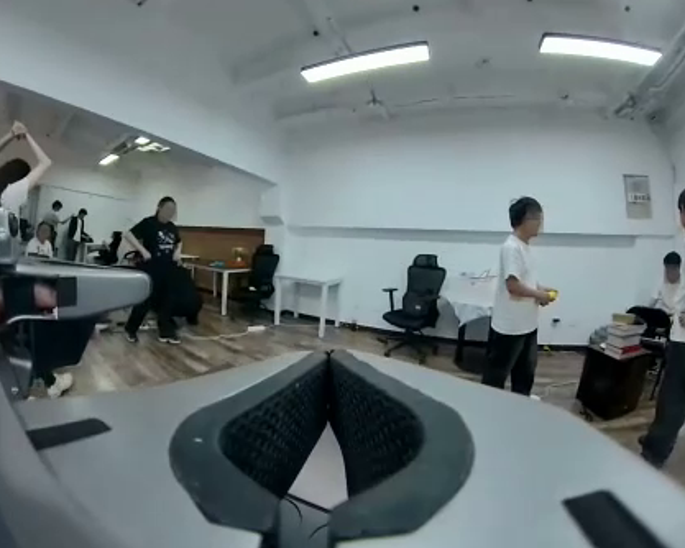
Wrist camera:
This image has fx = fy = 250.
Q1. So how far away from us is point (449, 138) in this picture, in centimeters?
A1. Point (449, 138) sits 305.3 cm from the camera.

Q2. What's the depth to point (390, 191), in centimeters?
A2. From where the picture was taken, point (390, 191) is about 348.9 cm away.

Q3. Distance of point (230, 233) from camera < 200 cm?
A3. nope

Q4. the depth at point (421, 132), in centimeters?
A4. The distance from the camera to point (421, 132) is 318.4 cm.

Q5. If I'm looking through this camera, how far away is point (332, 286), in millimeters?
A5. The distance from the camera to point (332, 286) is 4029 mm.

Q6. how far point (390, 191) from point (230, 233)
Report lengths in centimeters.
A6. Going straight from point (390, 191) to point (230, 233) covers 329.4 cm.

